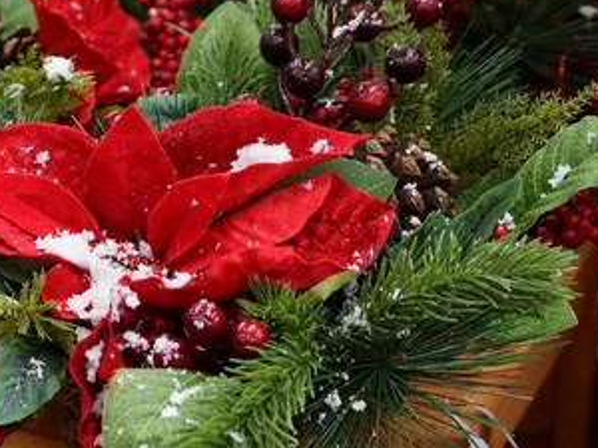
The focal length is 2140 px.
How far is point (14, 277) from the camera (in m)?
0.950
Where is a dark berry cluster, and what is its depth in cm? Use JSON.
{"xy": [345, 14], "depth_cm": 99.7}
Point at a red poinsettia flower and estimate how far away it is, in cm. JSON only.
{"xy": [156, 218], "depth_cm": 93.5}
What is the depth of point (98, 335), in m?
0.913
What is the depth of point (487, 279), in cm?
88.9
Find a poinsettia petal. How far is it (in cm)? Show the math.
Position in the image: (250, 148)
Edge pixels: (164, 146), (365, 138)
Size in pixels = √((365 - 164)² + (146 - 138)²) = 201 px
Physical size ≈ 8.9 cm
Depth = focal length · physical size / size in pixels = 2140 · 8.9 / 201 = 94.8 cm
